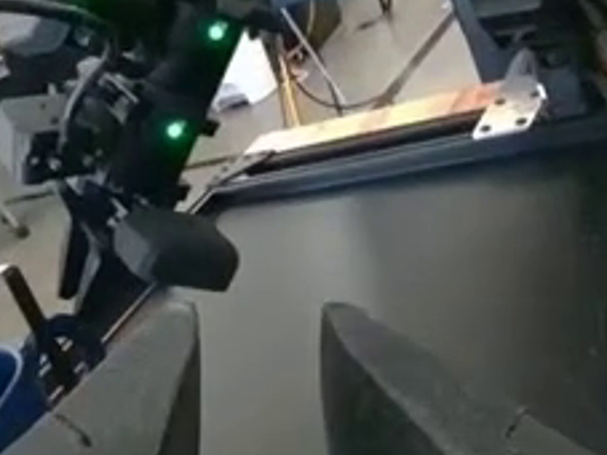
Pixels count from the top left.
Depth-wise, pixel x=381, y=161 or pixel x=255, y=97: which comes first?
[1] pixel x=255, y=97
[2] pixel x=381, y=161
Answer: 2
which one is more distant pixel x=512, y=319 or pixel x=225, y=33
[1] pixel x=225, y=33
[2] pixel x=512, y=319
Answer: 2
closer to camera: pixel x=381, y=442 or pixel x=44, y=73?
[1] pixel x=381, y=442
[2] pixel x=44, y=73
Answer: 1
